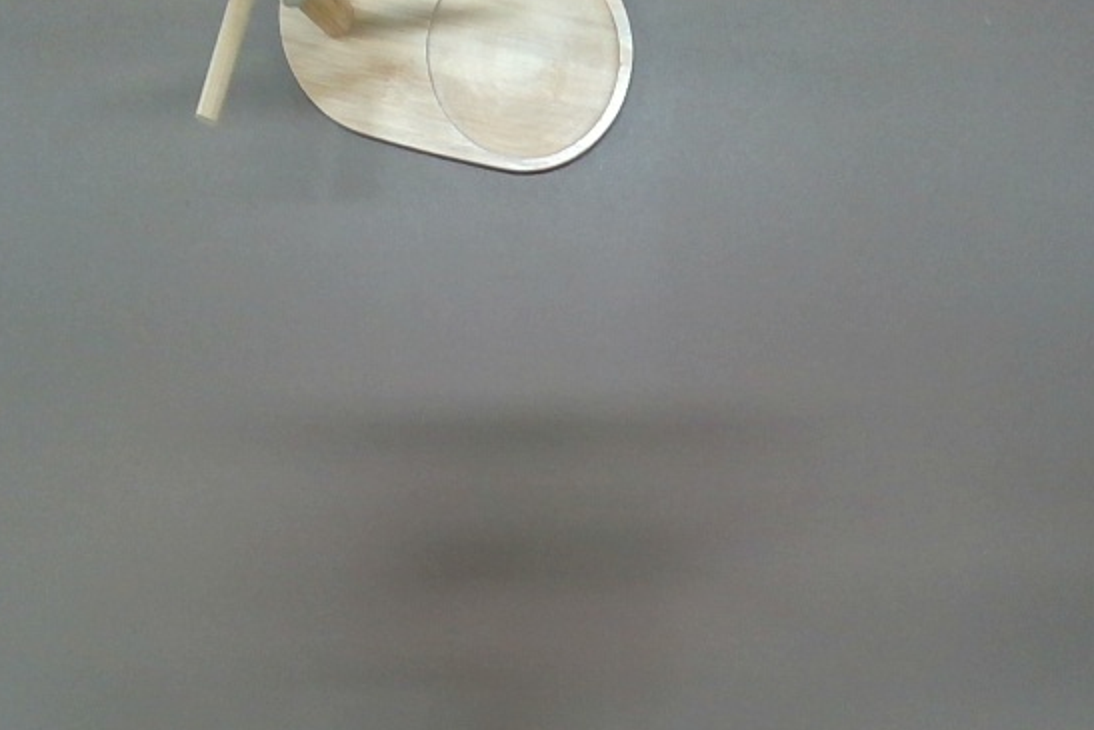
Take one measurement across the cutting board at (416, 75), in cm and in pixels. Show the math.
Actual span ≈ 20.9 cm
Opposite edges: (295, 75), (629, 75)
Apparent span = 629 - 295 = 334 px
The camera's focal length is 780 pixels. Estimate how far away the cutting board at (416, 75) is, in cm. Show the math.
Depth = focal length * actual span / apparent span = 780 * 20.9 / 334 = 48.8 cm
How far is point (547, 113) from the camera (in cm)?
48.7
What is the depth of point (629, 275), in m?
0.523
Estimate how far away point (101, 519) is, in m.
0.569
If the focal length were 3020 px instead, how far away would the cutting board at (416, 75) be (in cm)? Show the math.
Depth = focal length * actual span / apparent span = 3020 * 20.9 / 334 = 189.0 cm
